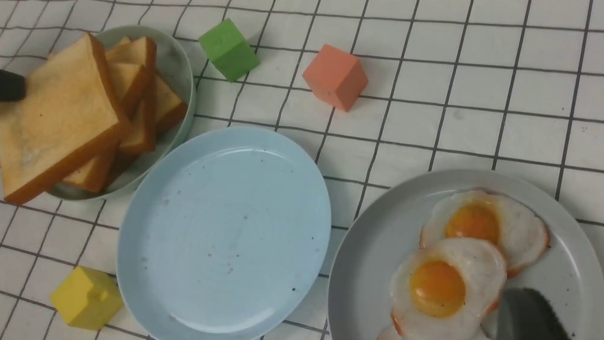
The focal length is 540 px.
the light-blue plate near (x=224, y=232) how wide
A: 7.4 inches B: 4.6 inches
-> A: 7.4 inches
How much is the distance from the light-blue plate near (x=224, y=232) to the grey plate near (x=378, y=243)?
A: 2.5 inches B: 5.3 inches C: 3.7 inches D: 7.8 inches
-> B: 5.3 inches
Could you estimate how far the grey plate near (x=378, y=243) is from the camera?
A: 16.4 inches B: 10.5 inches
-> A: 16.4 inches
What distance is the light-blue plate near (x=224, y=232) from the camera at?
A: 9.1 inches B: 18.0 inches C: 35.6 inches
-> B: 18.0 inches
